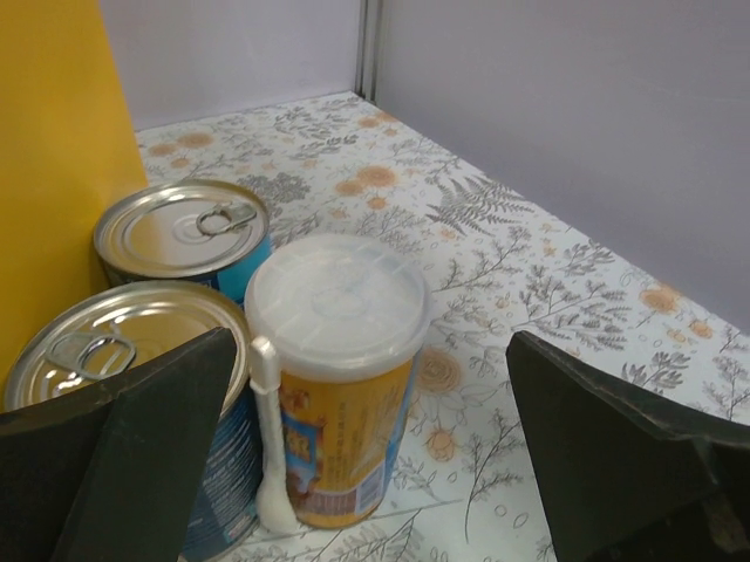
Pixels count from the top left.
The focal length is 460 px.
Out of the white spoon and the pale-lidded can @ (199, 231), which is closer to the end effector?
white spoon
